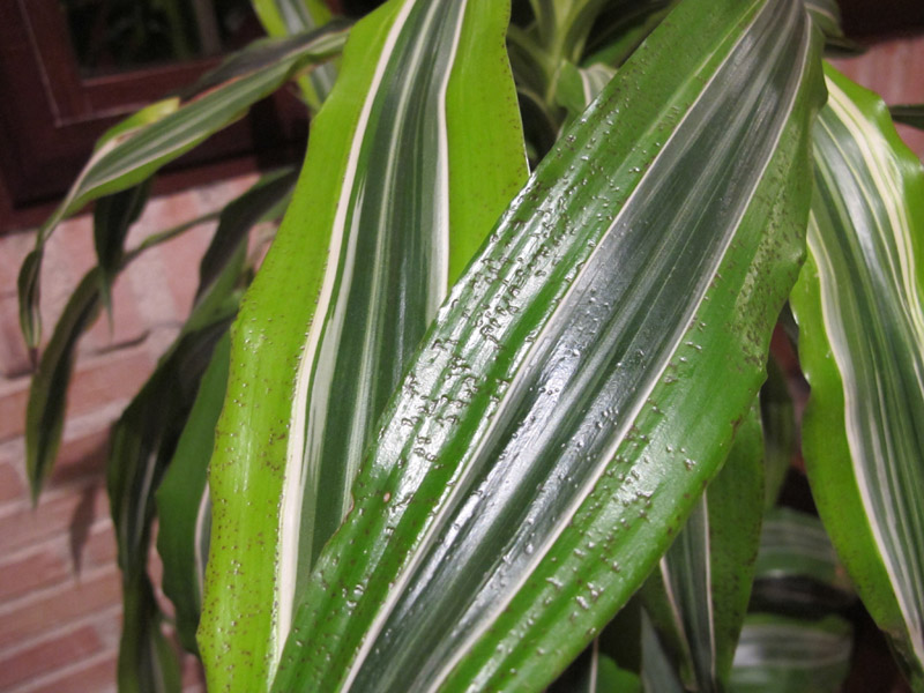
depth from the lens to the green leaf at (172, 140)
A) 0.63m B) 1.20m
A
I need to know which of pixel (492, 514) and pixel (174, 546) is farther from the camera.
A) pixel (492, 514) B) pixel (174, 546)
B
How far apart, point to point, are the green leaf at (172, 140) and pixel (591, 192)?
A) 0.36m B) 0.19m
A
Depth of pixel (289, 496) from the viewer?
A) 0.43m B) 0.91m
A
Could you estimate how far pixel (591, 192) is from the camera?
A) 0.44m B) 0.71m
A
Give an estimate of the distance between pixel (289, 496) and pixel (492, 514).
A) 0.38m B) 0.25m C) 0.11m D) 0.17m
C
